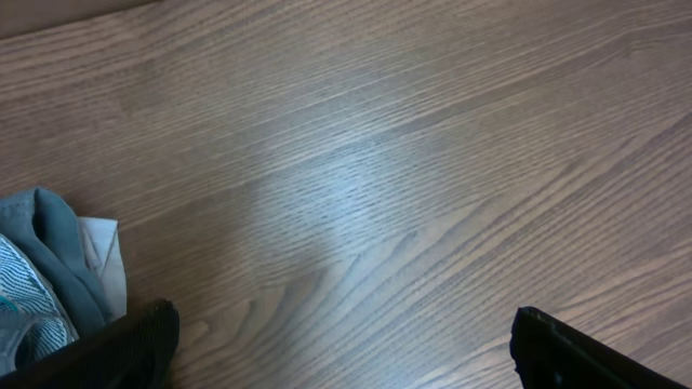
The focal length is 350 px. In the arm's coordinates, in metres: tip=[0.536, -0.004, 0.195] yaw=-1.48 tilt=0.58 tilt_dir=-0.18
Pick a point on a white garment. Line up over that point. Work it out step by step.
White garment: at (100, 239)
Spot straight below the gripper: (303, 259)
Error right in the image ≈ -0.143 m
Error up in the image ≈ 0.015 m
Image right, in the arm's axes = (cos(yaw), sin(yaw)) = (cos(-1.48), sin(-1.48)) = (0.091, -0.996)
Image up, in the arm's axes = (-sin(yaw), cos(yaw)) = (0.996, 0.091)
Move = error right · image right + error up · image up = -0.143 · (0.091, -0.996) + 0.015 · (0.996, 0.091) = (0.002, 0.144) m
Target = tip + move = (0.536, -0.004) + (0.002, 0.144) = (0.538, 0.140) m
Distance to move = √(0.002² + 0.144²) = 0.144 m
Lined up already (within 0.02 m)? 0.144 ≥ 0.02, so no
